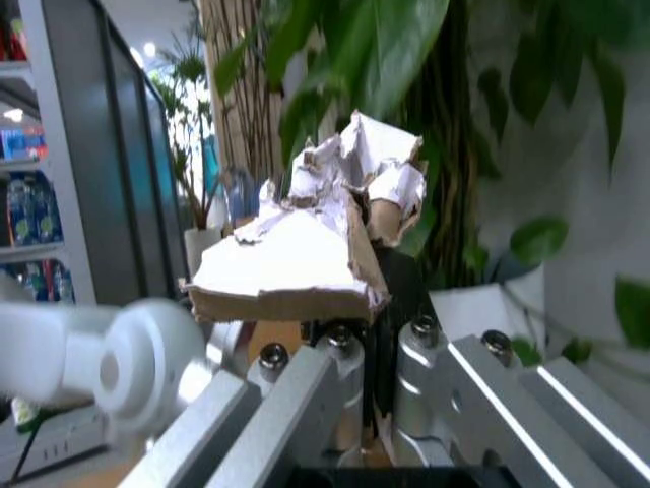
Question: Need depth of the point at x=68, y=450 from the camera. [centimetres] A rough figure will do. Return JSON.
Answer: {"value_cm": 111}

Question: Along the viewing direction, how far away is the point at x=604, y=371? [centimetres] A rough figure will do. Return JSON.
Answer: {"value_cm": 80}

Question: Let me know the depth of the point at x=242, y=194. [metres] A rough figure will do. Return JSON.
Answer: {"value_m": 1.59}

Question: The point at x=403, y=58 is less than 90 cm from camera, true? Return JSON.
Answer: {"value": true}

